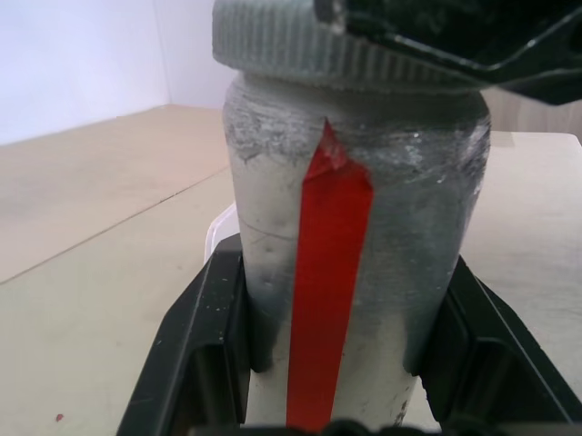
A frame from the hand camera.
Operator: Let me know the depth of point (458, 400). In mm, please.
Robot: It's about 64 mm away.
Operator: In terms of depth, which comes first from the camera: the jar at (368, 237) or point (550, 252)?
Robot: The jar at (368, 237), I think.
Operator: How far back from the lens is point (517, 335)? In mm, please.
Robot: Looks like 60 mm.
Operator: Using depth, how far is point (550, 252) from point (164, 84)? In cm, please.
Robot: I get 80.9 cm.
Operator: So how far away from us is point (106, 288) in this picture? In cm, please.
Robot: Roughly 23.1 cm.
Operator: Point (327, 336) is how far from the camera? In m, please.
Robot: Maybe 0.062 m.
